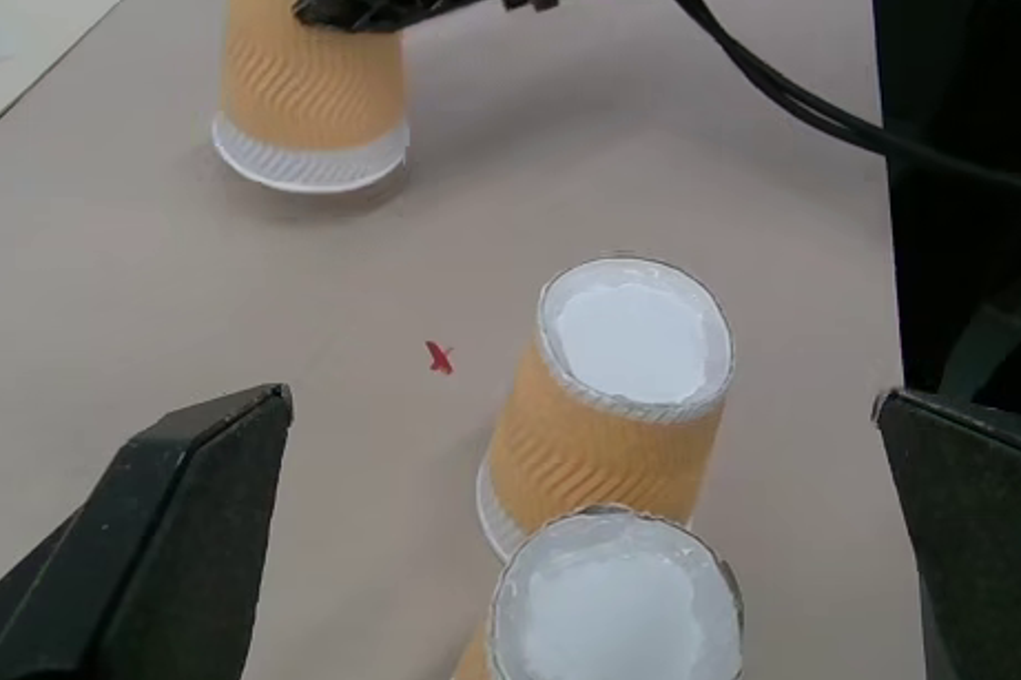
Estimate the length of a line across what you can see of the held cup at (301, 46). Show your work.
Actual span ≈ 6.2 cm
Endpoints: (224, 46), (401, 46)
Apparent span = 401 − 224 = 177 px
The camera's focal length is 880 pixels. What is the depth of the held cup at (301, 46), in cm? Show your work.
Distance = focal length × actual span / apparent span = 880 × 6.2 / 177 = 30.8 cm
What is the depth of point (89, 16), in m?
0.424
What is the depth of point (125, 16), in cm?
42.7
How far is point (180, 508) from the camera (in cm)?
7.1
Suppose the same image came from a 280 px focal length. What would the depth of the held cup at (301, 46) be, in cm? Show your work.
Distance = focal length × actual span / apparent span = 280 × 6.2 / 177 = 9.8 cm
